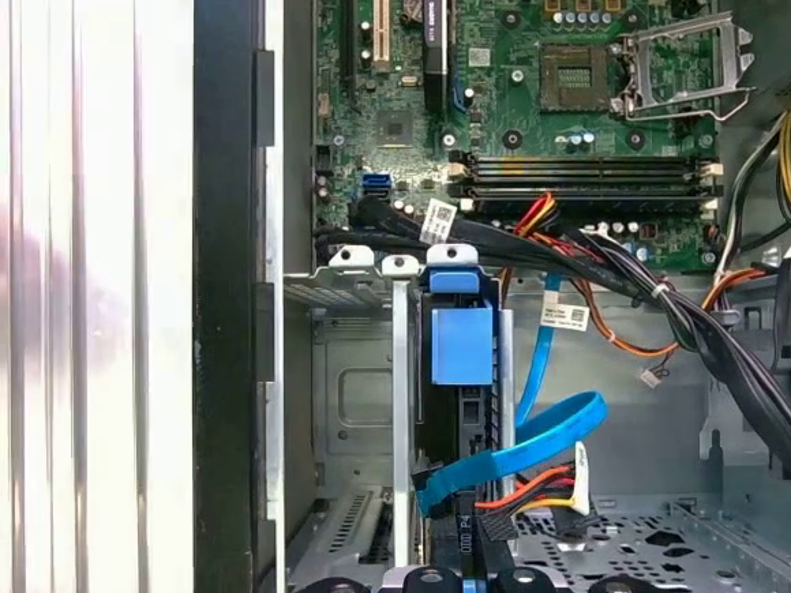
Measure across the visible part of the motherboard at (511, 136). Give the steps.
True size: about 24.3 cm
Edges: (317, 136), (716, 136)
Size in the image = 716 - 317 = 399 px
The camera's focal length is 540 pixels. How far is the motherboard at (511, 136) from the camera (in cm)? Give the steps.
Depth = focal length * true size / size in the image = 540 * 24.3 / 399 = 32.9 cm
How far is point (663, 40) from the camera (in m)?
0.328
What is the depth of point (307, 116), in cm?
31.0
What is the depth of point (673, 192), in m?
0.317
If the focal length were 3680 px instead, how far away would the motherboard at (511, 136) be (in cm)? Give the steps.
Depth = focal length * true size / size in the image = 3680 * 24.3 / 399 = 224.1 cm
